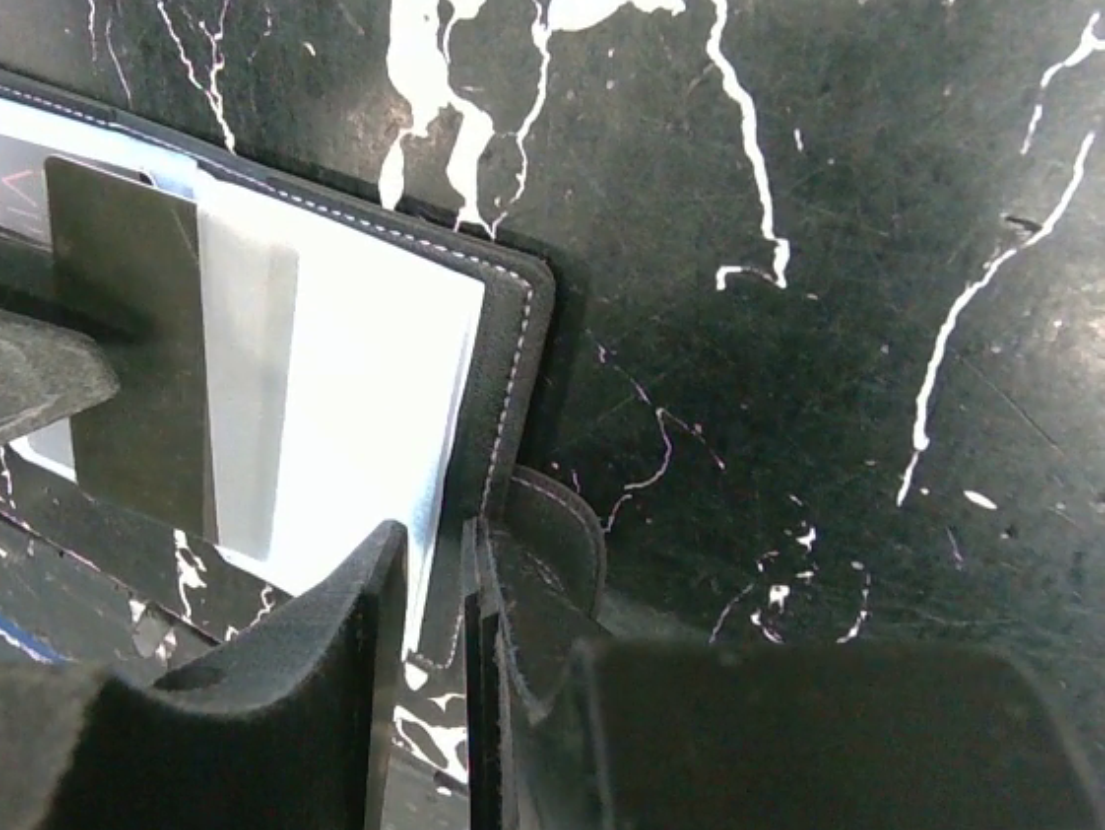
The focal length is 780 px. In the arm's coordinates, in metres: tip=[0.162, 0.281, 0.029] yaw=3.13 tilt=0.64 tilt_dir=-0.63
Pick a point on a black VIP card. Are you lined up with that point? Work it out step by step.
Black VIP card: pixel (8, 162)
Going straight down, the gripper lands at: (452, 514)
Offset right in the picture: about -0.112 m
Offset up in the picture: about 0.057 m
Picture right, in the arm's axes = (cos(yaw), sin(yaw)) = (cos(3.13), sin(3.13)) = (-1.000, 0.012)
Picture up, in the arm's axes = (-sin(yaw), cos(yaw)) = (-0.012, -1.000)
Move = offset right * picture right + offset up * picture up = -0.112 * (-1.000, 0.012) + 0.057 * (-0.012, -1.000) = (0.111, -0.058) m
Target = tip + move = (0.162, 0.281) + (0.111, -0.058) = (0.273, 0.223) m
Length of the move = sqrt(0.111^2 + (-0.058)^2) = 0.125 m
Lined up (within 0.02 m)? 0.125 >= 0.02, so no
